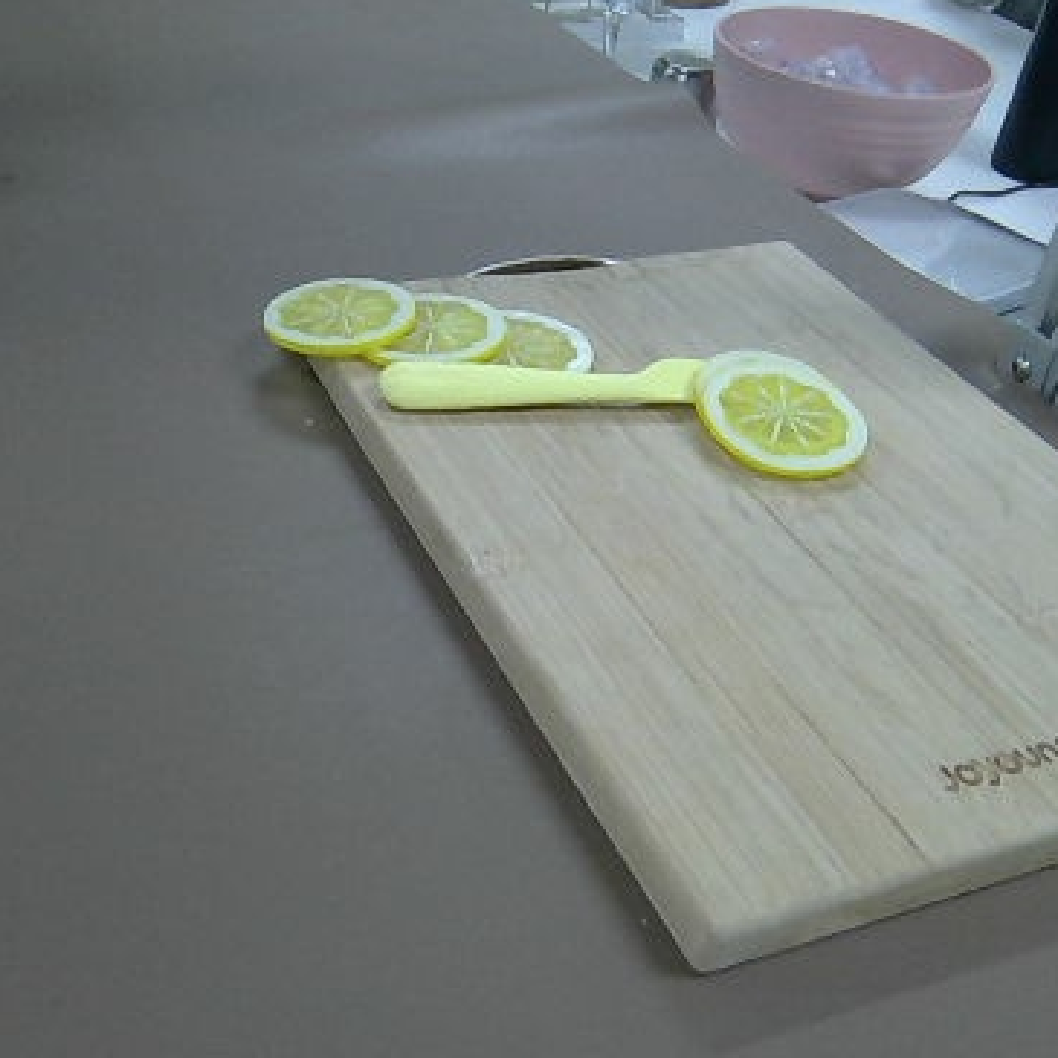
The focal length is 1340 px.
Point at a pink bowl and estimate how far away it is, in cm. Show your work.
Pixel: (839, 140)
Edge pixels: (714, 95), (974, 115)
Span in pixels = sqrt((974 - 714)**2 + (115 - 95)**2) = 261 px
Actual span ~ 17.5 cm
Depth = focal length * actual span / span in pixels = 1340 * 17.5 / 261 = 89.8 cm
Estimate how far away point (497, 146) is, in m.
0.724
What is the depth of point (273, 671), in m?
0.390
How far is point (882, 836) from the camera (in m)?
0.336
